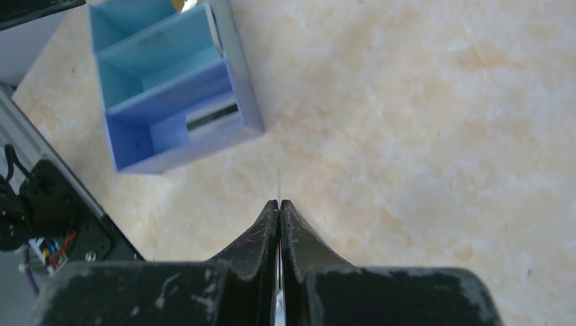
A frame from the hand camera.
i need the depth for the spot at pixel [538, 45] It's about 29.9 centimetres away.
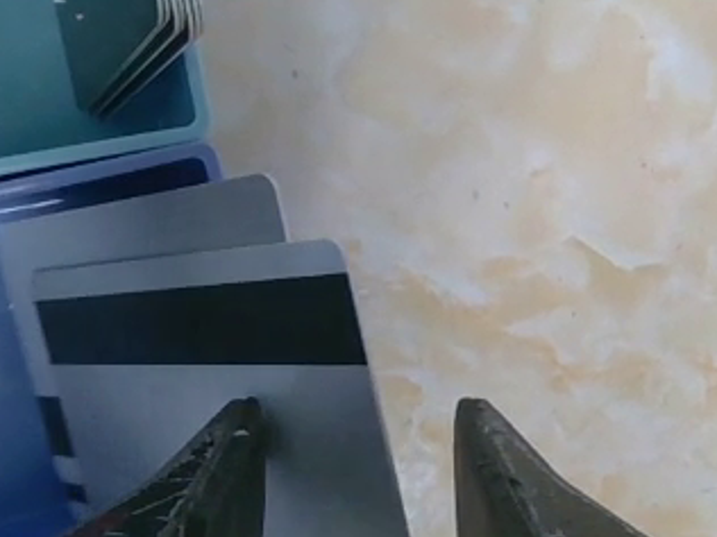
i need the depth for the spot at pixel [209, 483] It's about 10.5 centimetres away.
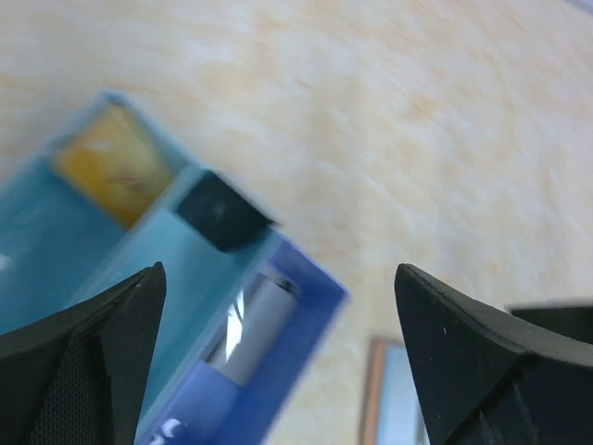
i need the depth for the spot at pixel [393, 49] It's about 45.8 centimetres away.
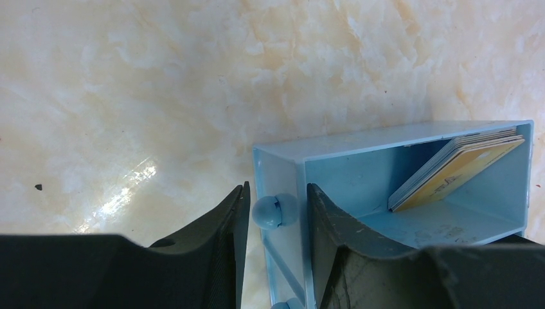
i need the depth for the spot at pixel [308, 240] It's about 13.2 centimetres away.
